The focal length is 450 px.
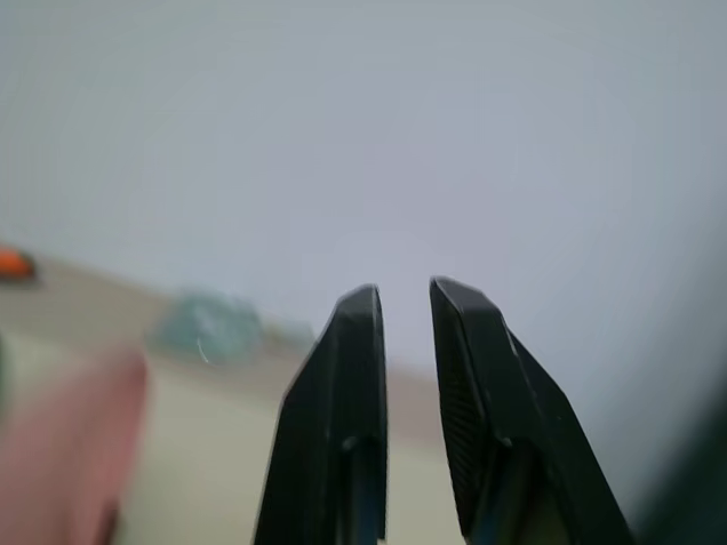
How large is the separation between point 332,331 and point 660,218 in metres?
0.901

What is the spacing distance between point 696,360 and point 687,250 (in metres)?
0.228

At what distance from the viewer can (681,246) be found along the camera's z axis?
2.646 feet

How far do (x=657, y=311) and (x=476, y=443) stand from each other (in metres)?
0.940

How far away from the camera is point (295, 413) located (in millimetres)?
64

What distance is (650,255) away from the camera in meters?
0.808

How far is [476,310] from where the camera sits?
0.245 ft

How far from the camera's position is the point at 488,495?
0.206 feet

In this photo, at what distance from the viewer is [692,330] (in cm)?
85.1

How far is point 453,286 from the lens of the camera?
0.085 m

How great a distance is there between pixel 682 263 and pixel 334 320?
3.086ft

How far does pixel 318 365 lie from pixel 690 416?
1125 mm

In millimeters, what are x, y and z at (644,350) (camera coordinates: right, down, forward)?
(537, 149, 862)

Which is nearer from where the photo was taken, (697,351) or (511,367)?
(511,367)

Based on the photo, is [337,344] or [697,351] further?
[697,351]

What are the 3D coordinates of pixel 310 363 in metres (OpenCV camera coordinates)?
(-0.008, 0.014, 0.070)

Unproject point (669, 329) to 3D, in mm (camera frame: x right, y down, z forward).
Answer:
(576, 108, 849)

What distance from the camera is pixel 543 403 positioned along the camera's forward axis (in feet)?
0.206

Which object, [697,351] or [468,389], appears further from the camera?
[697,351]

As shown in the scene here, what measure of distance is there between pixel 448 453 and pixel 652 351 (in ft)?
3.157

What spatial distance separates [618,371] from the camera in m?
0.875
